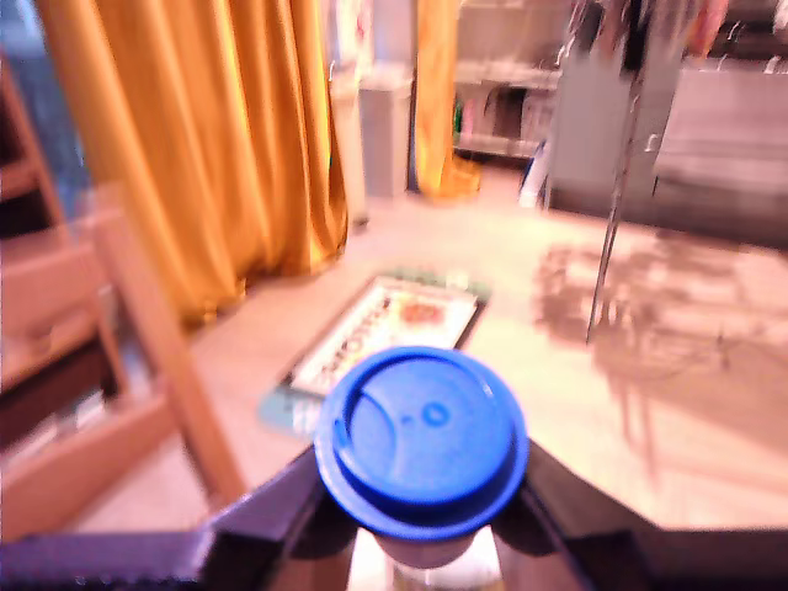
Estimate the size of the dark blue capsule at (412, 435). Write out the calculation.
True size ≈ 3.5 cm
Endpoints: (348, 371), (494, 518)
Size in the image = √((494 − 348)² + (518 − 371)²) = 207 px
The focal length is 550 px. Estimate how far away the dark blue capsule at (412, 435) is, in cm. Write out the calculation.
Distance from the camera = focal length × true size / size in the image = 550 × 3.5 / 207 = 9.3 cm
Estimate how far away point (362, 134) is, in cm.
236.3
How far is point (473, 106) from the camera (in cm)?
267.4
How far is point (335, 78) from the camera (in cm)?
205.0
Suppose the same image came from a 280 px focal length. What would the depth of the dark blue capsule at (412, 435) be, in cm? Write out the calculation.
Distance from the camera = focal length × true size / size in the image = 280 × 3.5 / 207 = 4.7 cm
